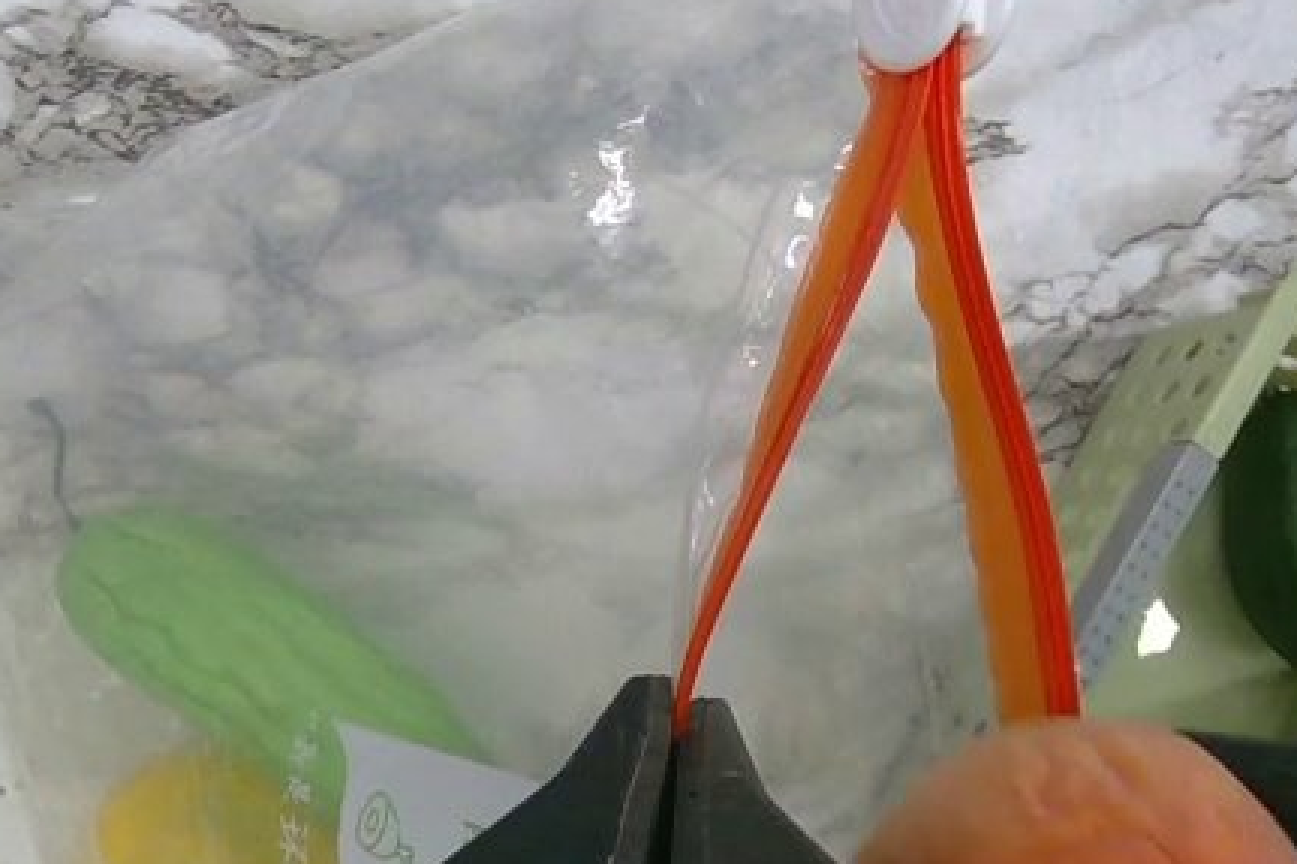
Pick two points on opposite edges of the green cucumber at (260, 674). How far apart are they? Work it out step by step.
True span ~ 4.1 cm
Edge pixels: (215, 738), (317, 596)
Span in the image = sqrt((317 - 215)**2 + (738 - 596)**2) = 175 px
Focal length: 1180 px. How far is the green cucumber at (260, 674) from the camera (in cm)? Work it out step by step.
Distance from the camera = focal length * true span / span in the image = 1180 * 4.1 / 175 = 27.6 cm
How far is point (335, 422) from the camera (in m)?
0.329
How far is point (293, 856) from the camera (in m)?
0.279
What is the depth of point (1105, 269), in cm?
38.8
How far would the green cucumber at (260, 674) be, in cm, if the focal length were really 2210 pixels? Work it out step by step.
Distance from the camera = focal length * true span / span in the image = 2210 * 4.1 / 175 = 51.8 cm
